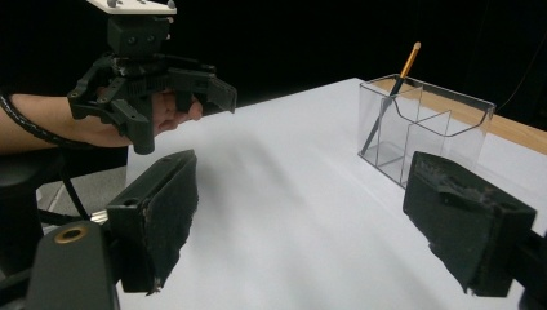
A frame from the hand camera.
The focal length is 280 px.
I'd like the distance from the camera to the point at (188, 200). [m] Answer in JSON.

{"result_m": 0.095}

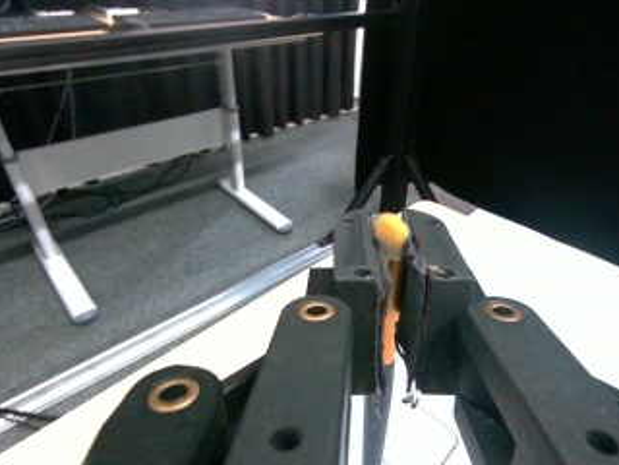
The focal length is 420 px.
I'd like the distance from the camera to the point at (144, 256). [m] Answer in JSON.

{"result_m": 1.591}

